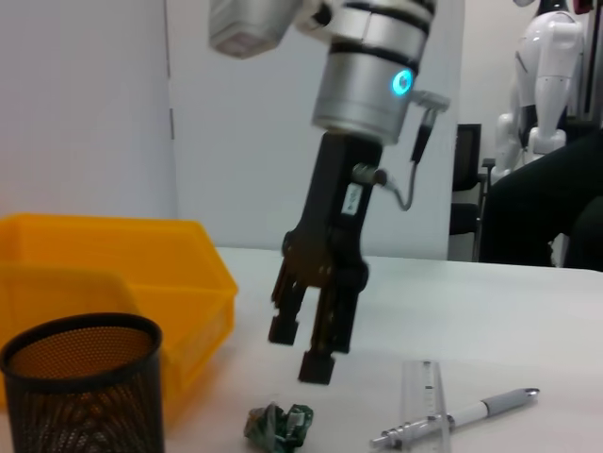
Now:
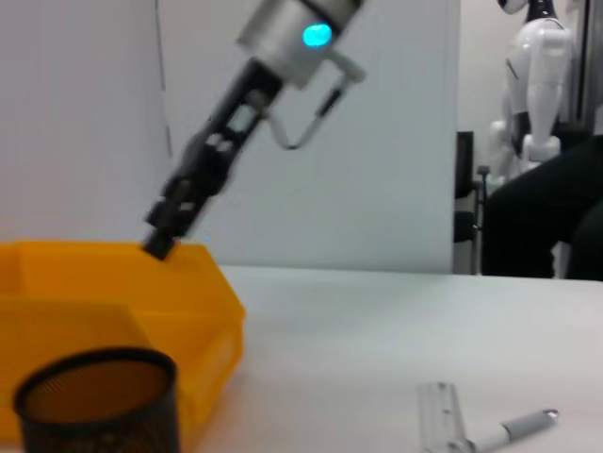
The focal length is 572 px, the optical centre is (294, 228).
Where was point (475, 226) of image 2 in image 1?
[478, 218]
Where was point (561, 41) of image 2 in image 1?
[571, 34]
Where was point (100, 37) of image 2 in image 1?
[103, 15]
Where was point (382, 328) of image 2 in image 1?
[373, 310]
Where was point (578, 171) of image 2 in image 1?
[581, 163]
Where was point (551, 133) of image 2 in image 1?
[558, 126]
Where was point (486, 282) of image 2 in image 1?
[481, 268]
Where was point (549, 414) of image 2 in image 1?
[531, 393]
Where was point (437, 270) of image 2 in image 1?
[432, 257]
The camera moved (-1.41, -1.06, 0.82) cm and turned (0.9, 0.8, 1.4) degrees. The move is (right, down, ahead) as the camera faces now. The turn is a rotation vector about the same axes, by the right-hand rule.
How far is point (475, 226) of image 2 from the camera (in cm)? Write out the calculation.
Match in image 1: (478, 218)
Lens distortion: small
Without the rotation = (478, 218) rotated by (-0.9, -0.8, -1.4) degrees = (469, 223)
Shift in x = 469 − 475 = -6 px, too small to triangulate
Depth ≈ 225.9 cm
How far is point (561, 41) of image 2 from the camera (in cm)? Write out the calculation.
Match in image 1: (571, 34)
Lens distortion: small
Without the rotation = (571, 34) rotated by (-0.9, -0.8, -1.4) degrees = (555, 39)
Shift in x = 555 − 561 = -6 px, too small to triangulate
Depth ≈ 167.3 cm
